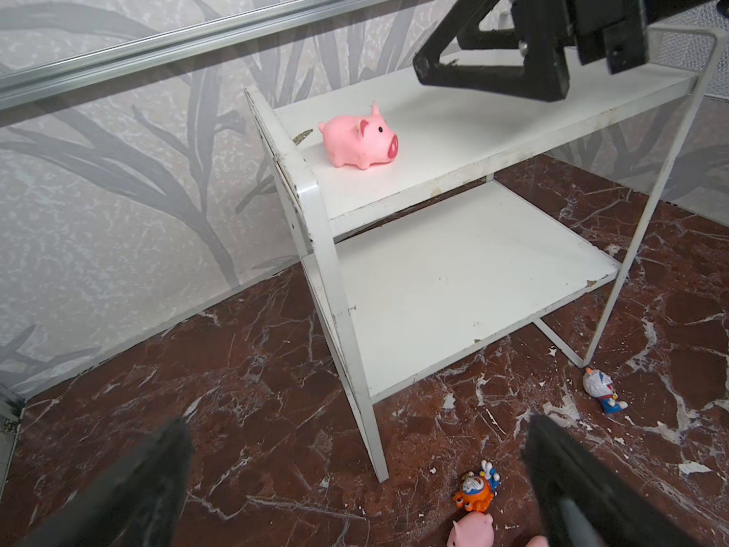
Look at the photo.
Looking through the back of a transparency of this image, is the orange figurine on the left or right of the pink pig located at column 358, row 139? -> left
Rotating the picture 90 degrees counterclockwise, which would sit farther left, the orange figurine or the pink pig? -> the pink pig
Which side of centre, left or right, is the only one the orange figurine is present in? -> right
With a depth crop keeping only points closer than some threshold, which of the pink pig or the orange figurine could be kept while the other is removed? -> the pink pig
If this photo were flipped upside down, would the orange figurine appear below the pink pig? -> no
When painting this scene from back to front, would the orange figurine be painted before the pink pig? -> yes
